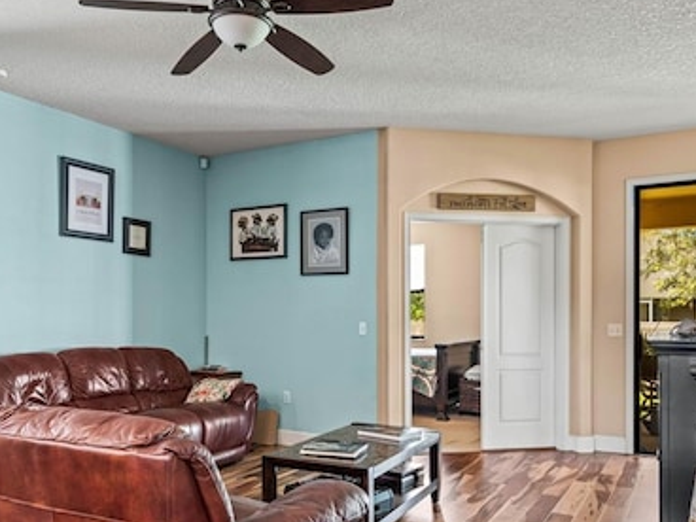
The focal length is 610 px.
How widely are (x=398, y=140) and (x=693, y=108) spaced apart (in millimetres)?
2245

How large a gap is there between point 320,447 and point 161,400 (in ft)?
7.37

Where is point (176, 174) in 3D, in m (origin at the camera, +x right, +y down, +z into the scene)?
(-1.71, -0.85, 6.05)

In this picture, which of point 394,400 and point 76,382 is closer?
point 76,382

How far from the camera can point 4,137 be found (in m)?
4.37

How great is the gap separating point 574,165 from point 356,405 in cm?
295

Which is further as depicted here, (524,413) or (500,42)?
(524,413)

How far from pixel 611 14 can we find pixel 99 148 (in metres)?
3.90

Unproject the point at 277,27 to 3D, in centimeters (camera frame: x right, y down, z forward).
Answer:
(-32, -102, 278)

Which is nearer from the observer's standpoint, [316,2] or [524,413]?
[316,2]

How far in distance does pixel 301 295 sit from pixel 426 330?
3323mm

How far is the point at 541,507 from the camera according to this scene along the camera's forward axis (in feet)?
13.1

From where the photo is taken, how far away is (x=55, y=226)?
4.73 metres

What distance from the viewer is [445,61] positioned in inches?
161

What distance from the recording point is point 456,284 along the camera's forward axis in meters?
8.64

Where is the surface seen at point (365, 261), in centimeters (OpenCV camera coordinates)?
(14, 2, 552)

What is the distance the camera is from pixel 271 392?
584 cm

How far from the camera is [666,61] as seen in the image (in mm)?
4201

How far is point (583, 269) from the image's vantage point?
19.3ft

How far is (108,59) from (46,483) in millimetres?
2981

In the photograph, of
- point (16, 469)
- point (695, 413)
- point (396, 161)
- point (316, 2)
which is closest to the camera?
point (16, 469)

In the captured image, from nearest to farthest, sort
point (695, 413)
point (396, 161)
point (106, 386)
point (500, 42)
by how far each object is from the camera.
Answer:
1. point (695, 413)
2. point (500, 42)
3. point (106, 386)
4. point (396, 161)

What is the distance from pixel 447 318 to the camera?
863 centimetres
